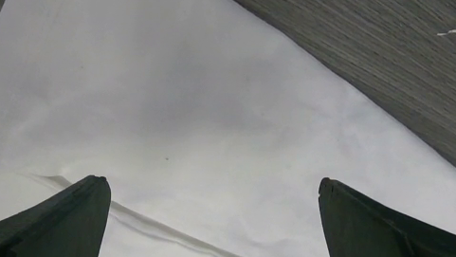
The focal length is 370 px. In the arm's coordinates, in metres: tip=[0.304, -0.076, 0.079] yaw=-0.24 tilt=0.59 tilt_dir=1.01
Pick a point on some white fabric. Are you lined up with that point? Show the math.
White fabric: at (118, 69)
Going straight down, the gripper lands at: (190, 136)
Gap right in the image ≈ -0.036 m
Gap up in the image ≈ 0.039 m
Image right, in the arm's axes = (cos(yaw), sin(yaw)) = (cos(-0.24), sin(-0.24)) = (0.971, -0.238)
Image up, in the arm's axes = (-sin(yaw), cos(yaw)) = (0.238, 0.971)
Move = gap right · image right + gap up · image up = -0.036 · (0.971, -0.238) + 0.039 · (0.238, 0.971) = (-0.026, 0.046) m
New position = tip + move = (0.304, -0.076) + (-0.026, 0.046) = (0.278, -0.030) m
Distance to move = √((-0.026)² + 0.046²) = 0.053 m
Lined up (within 0.02 m)? 0.053 ≥ 0.02, so no
